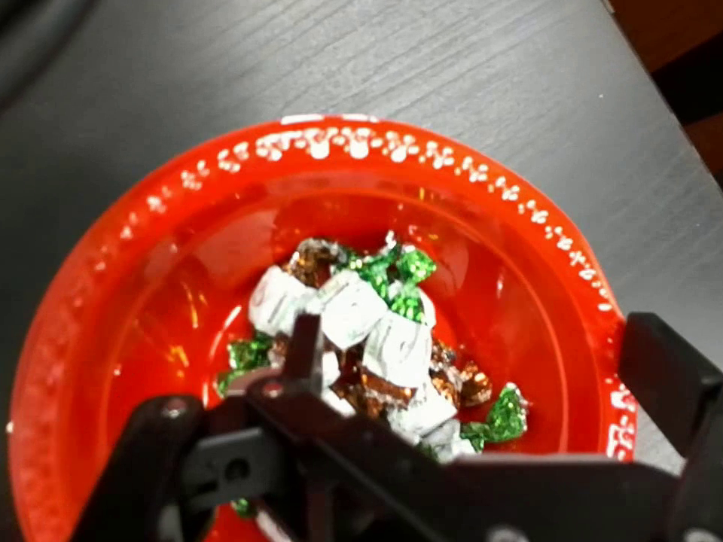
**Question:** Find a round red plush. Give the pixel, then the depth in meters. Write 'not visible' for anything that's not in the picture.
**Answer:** not visible

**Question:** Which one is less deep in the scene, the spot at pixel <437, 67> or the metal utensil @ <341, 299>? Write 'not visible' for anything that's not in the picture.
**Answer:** not visible

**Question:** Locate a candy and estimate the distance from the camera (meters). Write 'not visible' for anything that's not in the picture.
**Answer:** <399, 350>, 0.181 m

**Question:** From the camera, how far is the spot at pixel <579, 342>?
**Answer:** 0.165 m

